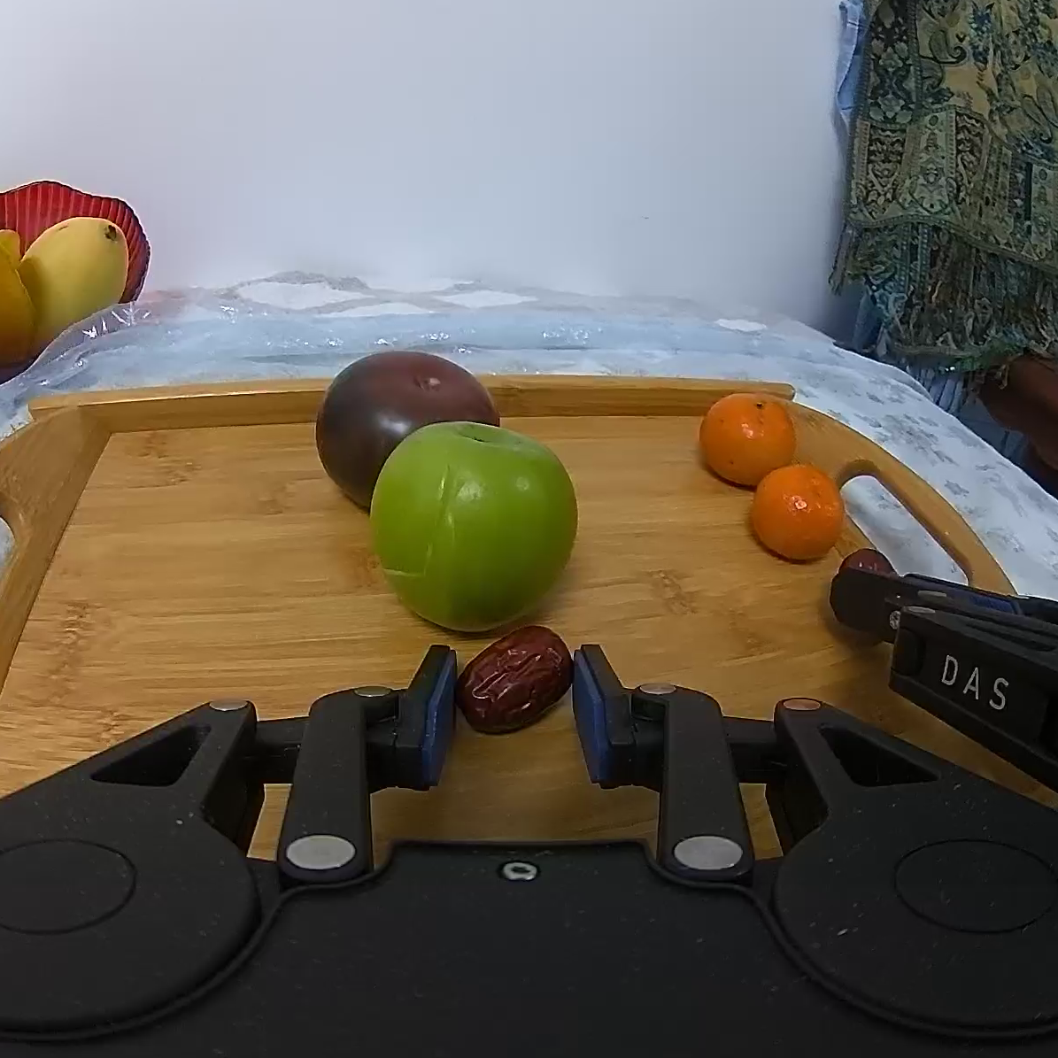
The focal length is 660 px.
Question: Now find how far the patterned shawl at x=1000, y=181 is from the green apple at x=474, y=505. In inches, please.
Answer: About 30.6 inches.

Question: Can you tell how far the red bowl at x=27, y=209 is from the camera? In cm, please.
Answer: 37.7 centimetres, roughly.

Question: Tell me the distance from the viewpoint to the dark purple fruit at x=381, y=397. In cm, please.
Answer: 21.4 centimetres or so.

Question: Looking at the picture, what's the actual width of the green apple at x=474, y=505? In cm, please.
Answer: Best guess: 5.5 centimetres.

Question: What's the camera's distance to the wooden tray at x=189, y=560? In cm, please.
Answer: Its depth is about 20.1 centimetres.

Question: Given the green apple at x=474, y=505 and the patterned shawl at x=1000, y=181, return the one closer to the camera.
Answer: Closer: the green apple

